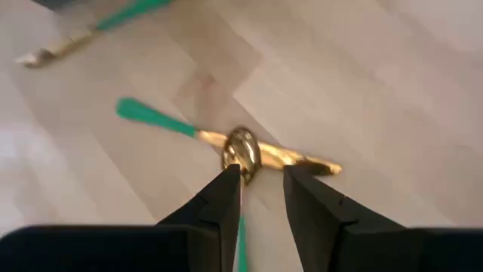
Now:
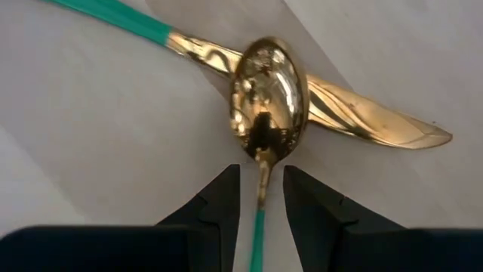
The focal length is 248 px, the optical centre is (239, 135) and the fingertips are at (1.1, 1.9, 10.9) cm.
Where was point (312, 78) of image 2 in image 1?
[263, 143]
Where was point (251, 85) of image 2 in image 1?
[234, 151]
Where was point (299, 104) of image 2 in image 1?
[253, 158]
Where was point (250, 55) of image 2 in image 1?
[232, 135]
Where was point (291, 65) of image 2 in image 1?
[252, 137]
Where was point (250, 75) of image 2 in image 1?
[233, 145]
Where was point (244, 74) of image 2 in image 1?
[229, 147]
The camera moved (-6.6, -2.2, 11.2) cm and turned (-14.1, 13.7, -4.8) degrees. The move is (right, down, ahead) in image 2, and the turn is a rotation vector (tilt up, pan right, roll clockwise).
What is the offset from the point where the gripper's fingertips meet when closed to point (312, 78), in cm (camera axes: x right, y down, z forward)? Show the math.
In image 1: (263, 143)
Lens distortion: small
Corrected for the turn = (263, 143) rotated by (14.1, -13.7, 4.8) degrees = (205, 80)
Disparity in x = 205 - 312 = -107 px
Pixels from centre = 205 - 239 = -34 px
Depth = (focal length × move right - pixels from centre × move ahead) / disparity = (248 × (-6.6) - (-34) × 11.2) / (-107) = (-1636.8 - (-380.8)) / (-107) = -1256 / (-107) = 11.7 cm
Right of the camera = (x - centre x) × depth / focal length = (312 - 239) × 11.7 / 248 = 3.4 cm
Down from the camera = (y - centre y) × depth / focal length = (78 - 135) × 11.7 / 248 = -2.7 cm
From the fingertips = (right, down, depth) - fingertips = (3.4, -2.7, 11.7) - (1.1, 1.9, 10.9) = (2.3, -4.6, 0.8) cm
If I closed now, would that point be between the fingertips? no
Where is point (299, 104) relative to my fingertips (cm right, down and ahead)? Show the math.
In image 1: (253, 158)
Lens distortion: small
Corrected for the turn = (253, 158) rotated by (14.1, -13.7, 4.8) degrees = (193, 95)
Disparity in x = 193 - 299 = -106 px
Pixels from centre = 193 - 239 = -46 px
Depth = (focal length × move right - pixels from centre × move ahead) / disparity = (248 × (-6.6) - (-46) × 11.2) / (-106) = (-1636.8 - (-515.2)) / (-106) = -1121.6 / (-106) = 10.6 cm
Right of the camera = (x - centre x) × depth / focal length = (299 - 239) × 10.6 / 248 = 2.6 cm
Down from the camera = (y - centre y) × depth / focal length = (104 - 135) × 10.6 / 248 = -1.3 cm
From the fingertips = (right, down, depth) - fingertips = (2.6, -1.3, 10.6) - (1.1, 1.9, 10.9) = (1.5, -3.2, -0.3) cm
If I closed now, would that point be between the fingertips? no
